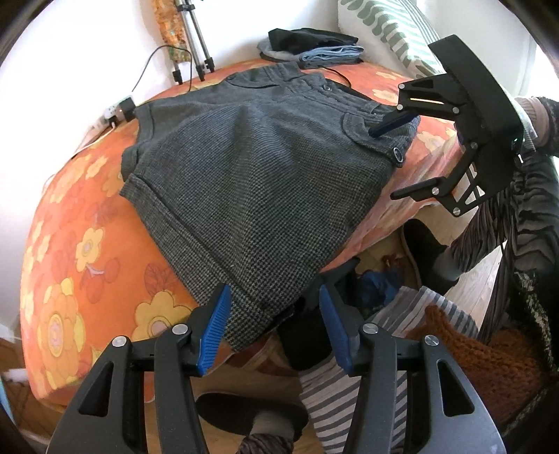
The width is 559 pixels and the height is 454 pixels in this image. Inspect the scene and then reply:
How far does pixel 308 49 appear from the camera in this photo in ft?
1.22

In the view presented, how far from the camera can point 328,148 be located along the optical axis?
185mm

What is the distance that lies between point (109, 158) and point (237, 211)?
344mm

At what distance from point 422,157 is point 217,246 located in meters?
0.26

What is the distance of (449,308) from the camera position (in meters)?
0.25

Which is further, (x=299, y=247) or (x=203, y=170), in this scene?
(x=203, y=170)

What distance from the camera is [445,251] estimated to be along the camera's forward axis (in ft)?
1.28

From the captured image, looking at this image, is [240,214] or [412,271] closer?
[240,214]

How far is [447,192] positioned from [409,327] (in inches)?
9.64

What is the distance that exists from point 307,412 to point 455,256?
43.5cm

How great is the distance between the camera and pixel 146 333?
0.14 m

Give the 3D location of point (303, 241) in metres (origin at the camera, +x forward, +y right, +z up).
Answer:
(0.147, 0.020, -0.007)

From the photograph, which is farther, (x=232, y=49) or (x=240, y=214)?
(x=232, y=49)

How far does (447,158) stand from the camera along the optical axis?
0.25m

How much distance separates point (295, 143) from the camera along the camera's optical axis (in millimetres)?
190

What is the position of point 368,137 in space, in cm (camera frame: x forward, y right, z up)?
(19.4, 9.9, 9.9)

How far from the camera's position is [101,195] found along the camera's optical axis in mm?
246

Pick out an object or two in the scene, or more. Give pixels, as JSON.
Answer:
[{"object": "tripod", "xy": [196, 52]}, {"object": "green-patterned pillow", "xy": [391, 27]}, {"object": "orange flowered bed cover", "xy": [70, 265]}, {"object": "orange knit", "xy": [488, 366]}]
